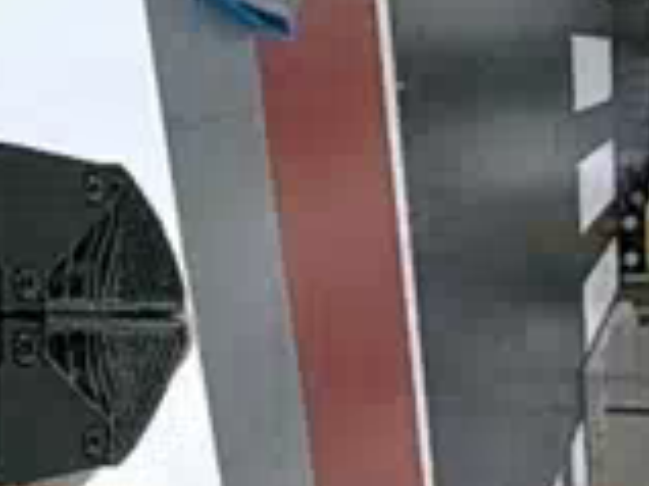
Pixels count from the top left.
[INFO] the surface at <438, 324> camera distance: 139.1 inches
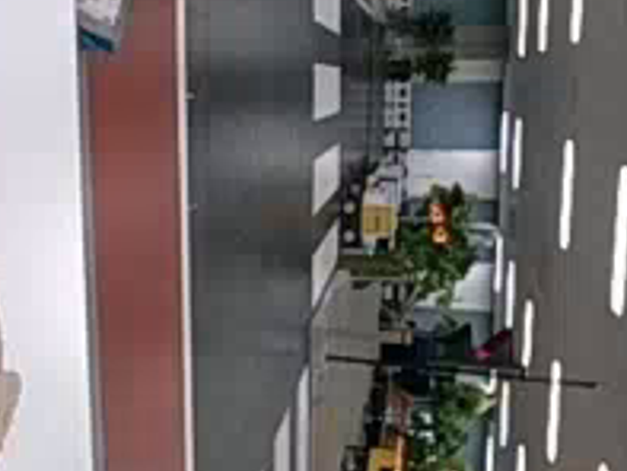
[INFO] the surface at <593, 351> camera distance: 282.1 inches
